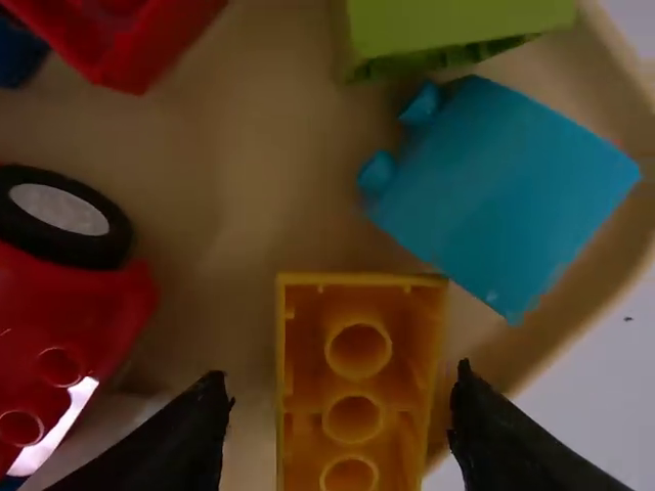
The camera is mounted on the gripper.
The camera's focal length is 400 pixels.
**Camera-to-wooden tray at (235, 132) range? A rough figure will do. Reply in plain English.**
9 cm from the camera.

**Calculate the distance from the teal brick at (507, 188) to point (273, 242). A rough figure will do. Reply in plain English.**
About 5 cm apart.

**If I'm looking through this camera, how far away is point (35, 310)? A rough figure will do. Reply in plain English.**
The depth is 7 cm.

**Camera-to-yellow-orange brick at (352, 389) range? A rough figure will do. Reply in plain English.**
8 cm.

**Of the two, point (456, 435) and the green brick at (450, 26), which is closest to the camera? Reply in plain English.**
The green brick at (450, 26) is the nearer one.

**Report the depth value at the teal brick at (507, 188). A rough figure will do. Reply in plain English.**
7 cm.

**What's the camera's distance to point (424, 372)? A rough figure will do. Reply in plain English.**
It's roughly 8 cm from the lens.

**Report the depth value at point (137, 191). A rough figure will do. Reply in plain English.**
Estimated at 9 cm.

